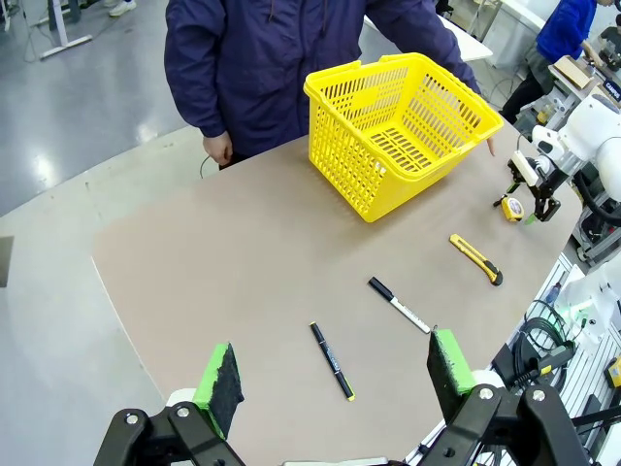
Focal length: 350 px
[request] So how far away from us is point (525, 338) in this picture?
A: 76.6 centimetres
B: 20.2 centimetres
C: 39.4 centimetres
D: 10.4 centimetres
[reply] A
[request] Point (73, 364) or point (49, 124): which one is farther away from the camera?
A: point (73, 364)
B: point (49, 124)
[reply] B
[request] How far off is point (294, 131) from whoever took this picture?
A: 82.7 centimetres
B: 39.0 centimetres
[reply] A
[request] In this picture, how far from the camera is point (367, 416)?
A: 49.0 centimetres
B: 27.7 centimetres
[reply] A
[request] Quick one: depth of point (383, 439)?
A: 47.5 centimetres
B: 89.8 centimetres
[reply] A
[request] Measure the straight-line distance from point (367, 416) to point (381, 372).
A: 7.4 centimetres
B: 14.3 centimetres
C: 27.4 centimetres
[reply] A
